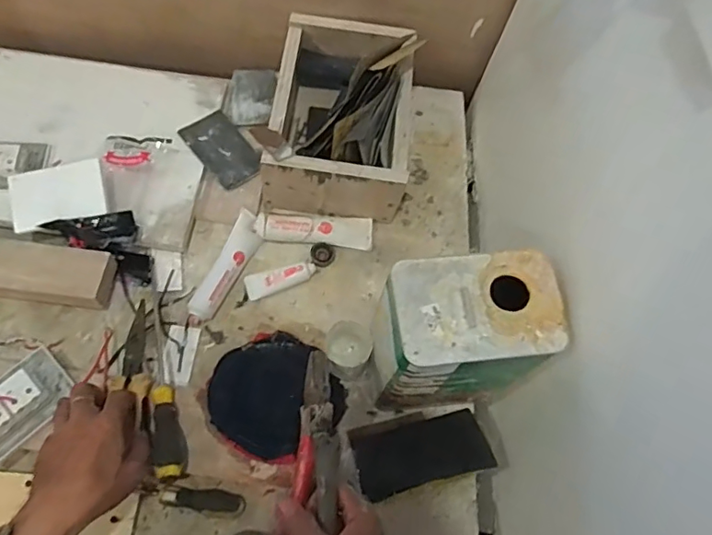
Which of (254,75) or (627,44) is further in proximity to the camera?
(254,75)

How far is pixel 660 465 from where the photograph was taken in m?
0.441

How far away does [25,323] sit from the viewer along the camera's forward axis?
70.4cm

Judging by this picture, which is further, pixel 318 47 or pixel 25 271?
pixel 318 47

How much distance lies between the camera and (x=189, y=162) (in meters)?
0.782

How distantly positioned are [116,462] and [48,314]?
0.295m

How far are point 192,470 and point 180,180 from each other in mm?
390

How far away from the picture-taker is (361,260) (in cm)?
78.3

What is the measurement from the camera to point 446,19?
0.837 metres

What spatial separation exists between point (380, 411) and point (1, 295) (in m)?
0.506

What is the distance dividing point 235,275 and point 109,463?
298 mm

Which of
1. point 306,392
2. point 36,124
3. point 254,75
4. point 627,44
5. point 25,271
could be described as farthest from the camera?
point 254,75

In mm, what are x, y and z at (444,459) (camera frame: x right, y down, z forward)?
(109, 236, 686)

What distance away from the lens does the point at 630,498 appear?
0.461 metres

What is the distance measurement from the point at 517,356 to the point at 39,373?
52.8cm

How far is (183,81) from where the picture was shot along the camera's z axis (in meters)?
0.861

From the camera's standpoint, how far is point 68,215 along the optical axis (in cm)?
66.9

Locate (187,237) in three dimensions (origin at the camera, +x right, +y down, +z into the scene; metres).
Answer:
(-0.238, -0.043, 0.755)

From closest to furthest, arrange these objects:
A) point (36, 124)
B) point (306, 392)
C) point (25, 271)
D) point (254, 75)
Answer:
point (306, 392) → point (25, 271) → point (36, 124) → point (254, 75)

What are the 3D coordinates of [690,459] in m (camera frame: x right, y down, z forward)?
(0.252, 0.145, 0.424)

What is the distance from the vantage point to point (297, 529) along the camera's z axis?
471 mm

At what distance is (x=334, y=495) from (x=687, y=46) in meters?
0.457

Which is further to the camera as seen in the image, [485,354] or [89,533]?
[89,533]
